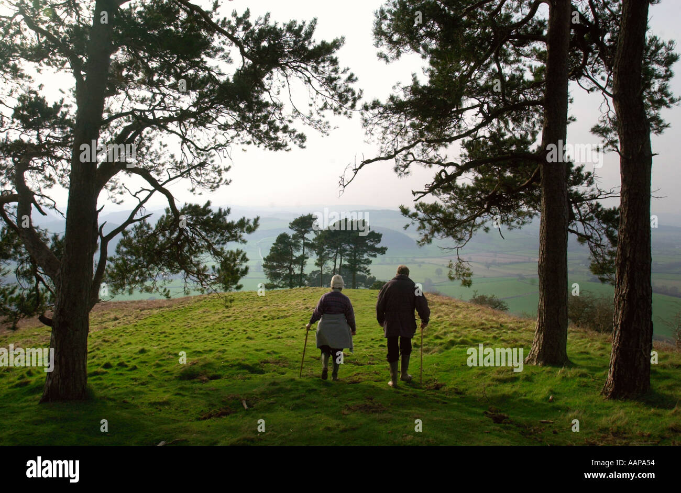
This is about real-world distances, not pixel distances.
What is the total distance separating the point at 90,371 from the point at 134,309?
20888 millimetres

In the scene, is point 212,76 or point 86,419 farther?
point 212,76

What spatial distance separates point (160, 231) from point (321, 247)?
3339 centimetres

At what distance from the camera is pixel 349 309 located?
308 inches

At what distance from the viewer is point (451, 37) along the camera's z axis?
9211mm

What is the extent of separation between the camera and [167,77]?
27.9 feet

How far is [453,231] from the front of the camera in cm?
1069

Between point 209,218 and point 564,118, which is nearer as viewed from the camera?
point 564,118

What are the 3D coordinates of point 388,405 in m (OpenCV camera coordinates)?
(0.77, 2.52, 6.04)

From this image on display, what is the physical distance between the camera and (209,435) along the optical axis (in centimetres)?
519

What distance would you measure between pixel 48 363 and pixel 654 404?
427 inches

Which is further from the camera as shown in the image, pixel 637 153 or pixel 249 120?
pixel 249 120

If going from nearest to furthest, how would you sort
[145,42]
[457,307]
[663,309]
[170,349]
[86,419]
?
[86,419]
[145,42]
[170,349]
[457,307]
[663,309]

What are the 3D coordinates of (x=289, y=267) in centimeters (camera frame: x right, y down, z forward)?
(-597, 248, 4472)

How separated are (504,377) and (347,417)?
380 cm

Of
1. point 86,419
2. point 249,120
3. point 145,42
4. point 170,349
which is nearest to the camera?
point 86,419

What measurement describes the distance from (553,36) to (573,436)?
7.90 meters

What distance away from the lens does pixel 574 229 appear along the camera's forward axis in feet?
32.2

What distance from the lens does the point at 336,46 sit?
29.8 ft

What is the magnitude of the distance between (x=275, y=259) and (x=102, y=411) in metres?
37.5

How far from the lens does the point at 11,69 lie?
936 centimetres

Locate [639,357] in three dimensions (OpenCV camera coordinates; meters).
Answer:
(4.72, 1.76, 6.04)

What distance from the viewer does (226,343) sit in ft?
46.2
